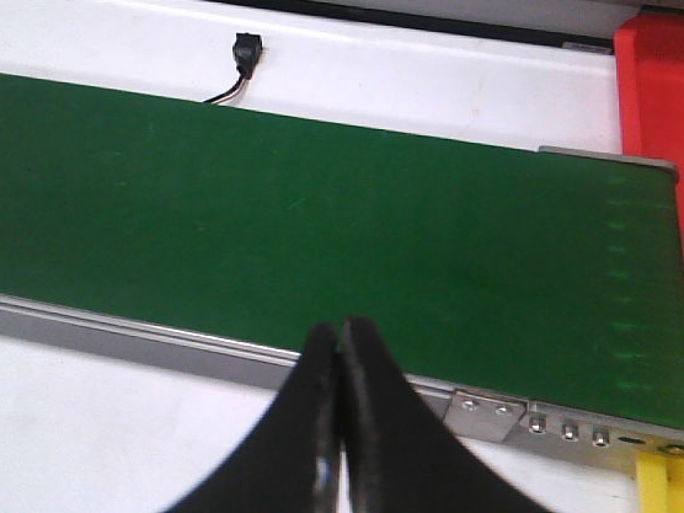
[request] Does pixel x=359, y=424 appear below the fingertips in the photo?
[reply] Yes.
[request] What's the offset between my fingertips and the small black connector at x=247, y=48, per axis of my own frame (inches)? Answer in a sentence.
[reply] For the tool tip to get to the small black connector at x=247, y=48, move it 3.1 inches left, 0.6 inches up and 16.1 inches forward.
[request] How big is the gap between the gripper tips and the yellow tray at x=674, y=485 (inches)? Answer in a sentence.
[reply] The yellow tray is located 11.5 inches from the end effector's fingertips.
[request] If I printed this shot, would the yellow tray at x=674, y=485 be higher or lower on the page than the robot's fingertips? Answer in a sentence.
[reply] In the shot, the yellow tray at x=674, y=485 appears lower than the robot's fingertips.
